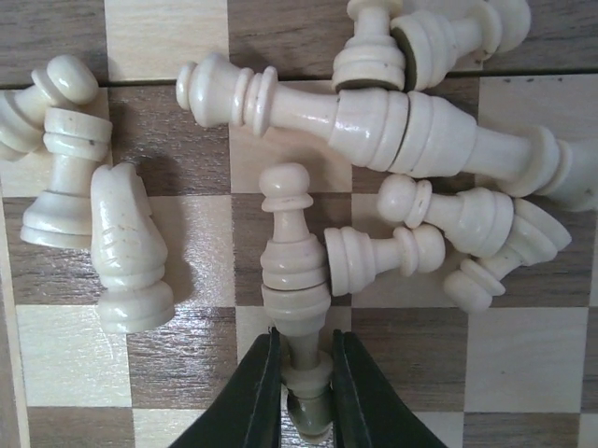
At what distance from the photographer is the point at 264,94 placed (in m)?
0.074

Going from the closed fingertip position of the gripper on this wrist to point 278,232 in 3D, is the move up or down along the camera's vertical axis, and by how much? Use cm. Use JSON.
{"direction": "up", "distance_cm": 3.2}

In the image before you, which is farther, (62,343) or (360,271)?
(62,343)

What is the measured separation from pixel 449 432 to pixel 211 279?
0.254 ft

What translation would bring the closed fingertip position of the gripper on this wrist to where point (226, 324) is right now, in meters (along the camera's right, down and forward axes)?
(-0.021, -0.007, 0.002)

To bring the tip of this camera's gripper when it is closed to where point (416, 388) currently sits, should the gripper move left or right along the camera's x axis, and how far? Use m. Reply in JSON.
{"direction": "right", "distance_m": 0.030}

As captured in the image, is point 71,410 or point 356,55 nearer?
point 356,55

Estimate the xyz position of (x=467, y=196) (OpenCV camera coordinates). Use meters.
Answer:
(0.038, -0.006, 0.080)

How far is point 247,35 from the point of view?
8.9 centimetres

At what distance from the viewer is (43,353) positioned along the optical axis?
10.1 cm

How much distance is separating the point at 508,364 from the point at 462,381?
13 millimetres

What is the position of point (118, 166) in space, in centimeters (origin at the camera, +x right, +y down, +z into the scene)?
(-4.0, -1.3, 8.2)

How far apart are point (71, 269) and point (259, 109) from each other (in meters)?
0.068

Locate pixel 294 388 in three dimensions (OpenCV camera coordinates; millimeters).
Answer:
(0, 38, 85)

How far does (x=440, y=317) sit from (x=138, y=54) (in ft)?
0.335

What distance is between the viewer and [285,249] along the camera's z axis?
80 mm

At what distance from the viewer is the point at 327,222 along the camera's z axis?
0.093 metres

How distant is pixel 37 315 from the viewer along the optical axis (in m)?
0.100

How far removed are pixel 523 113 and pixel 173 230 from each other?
9.2 centimetres

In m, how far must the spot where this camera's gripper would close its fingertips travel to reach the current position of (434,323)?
0.034

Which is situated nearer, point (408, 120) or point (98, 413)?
point (408, 120)

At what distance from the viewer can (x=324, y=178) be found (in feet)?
0.302

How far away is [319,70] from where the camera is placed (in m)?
0.089

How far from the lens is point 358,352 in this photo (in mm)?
77

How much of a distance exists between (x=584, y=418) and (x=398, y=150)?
9.0 cm
